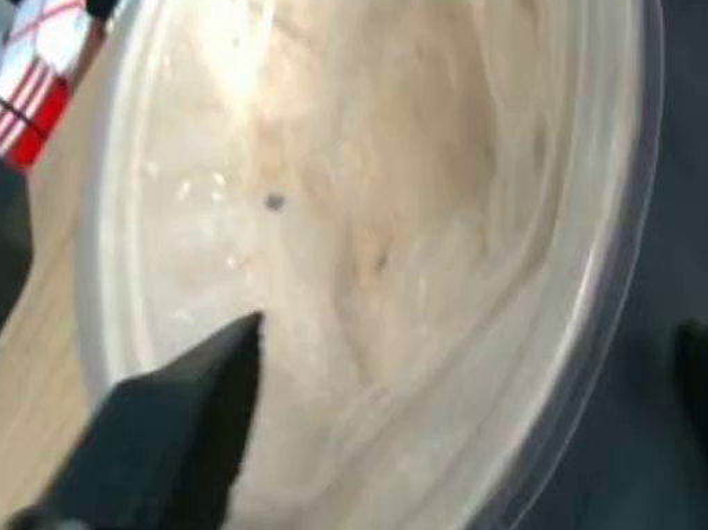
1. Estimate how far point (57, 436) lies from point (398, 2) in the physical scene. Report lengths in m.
I get 0.249 metres.
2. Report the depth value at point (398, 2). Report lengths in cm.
About 20.3 centimetres from the camera.
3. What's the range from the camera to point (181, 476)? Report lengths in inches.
3.8 inches, roughly.
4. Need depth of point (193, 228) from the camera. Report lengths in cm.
Point (193, 228) sits about 20.8 centimetres away.
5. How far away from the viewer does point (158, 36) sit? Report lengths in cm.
22.8 centimetres or so.
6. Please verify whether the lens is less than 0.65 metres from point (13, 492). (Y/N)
Y.
